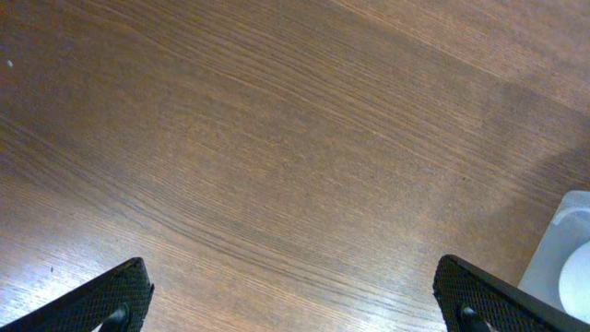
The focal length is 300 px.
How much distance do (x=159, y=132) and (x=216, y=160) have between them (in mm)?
62

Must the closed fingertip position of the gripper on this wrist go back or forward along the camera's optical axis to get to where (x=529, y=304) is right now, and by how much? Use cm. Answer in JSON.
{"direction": "back", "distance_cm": 3.2}

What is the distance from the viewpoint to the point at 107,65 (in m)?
0.288

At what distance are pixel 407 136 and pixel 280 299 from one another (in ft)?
0.681

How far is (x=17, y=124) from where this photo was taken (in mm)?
288

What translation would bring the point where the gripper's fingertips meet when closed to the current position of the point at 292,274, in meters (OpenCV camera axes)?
(-0.003, 0.075, 0.206)

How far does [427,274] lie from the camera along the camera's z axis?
305 mm

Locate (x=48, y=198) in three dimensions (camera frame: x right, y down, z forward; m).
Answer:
(-0.244, 0.031, 0.292)

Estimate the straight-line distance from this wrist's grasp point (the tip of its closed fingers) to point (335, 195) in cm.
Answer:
20.8

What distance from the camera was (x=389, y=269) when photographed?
0.304 meters

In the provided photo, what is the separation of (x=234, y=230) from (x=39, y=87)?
0.770 ft

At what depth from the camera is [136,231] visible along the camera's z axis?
0.971 feet

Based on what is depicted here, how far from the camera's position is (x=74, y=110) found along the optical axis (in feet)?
0.948

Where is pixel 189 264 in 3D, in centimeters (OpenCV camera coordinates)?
(-10.7, 9.7, 29.9)

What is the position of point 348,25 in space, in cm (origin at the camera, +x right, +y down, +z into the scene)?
(5.1, -13.8, 29.2)

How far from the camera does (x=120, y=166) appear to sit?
29.2 cm

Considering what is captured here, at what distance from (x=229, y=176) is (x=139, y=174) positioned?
8.8 centimetres

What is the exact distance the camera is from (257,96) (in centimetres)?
29.3

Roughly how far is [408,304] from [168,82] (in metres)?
0.329

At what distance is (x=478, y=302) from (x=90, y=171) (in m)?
0.331

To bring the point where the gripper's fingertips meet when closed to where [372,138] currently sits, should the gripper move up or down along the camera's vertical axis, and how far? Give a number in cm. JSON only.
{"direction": "up", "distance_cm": 6.2}

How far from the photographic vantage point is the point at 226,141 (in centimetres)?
29.4
